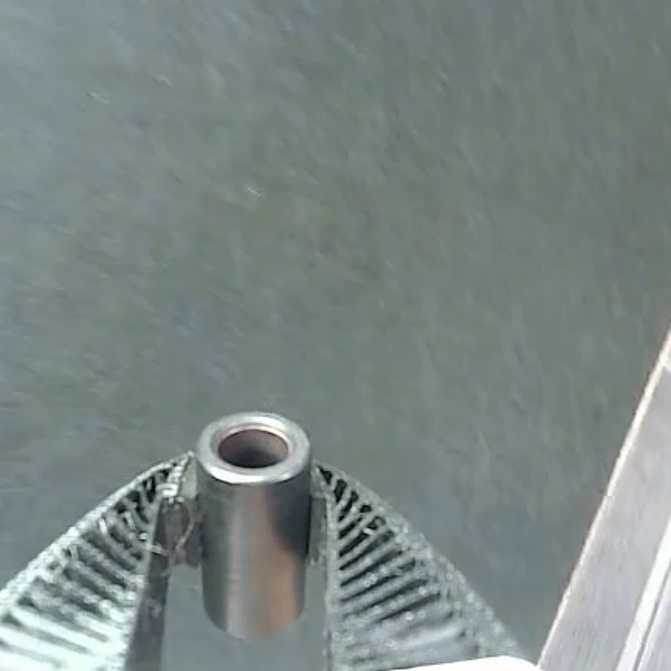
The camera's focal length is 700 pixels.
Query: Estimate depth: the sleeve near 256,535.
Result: 11.6 cm.
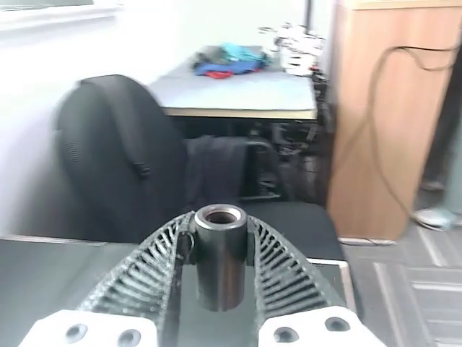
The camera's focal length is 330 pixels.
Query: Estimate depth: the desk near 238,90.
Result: 84.8 cm.
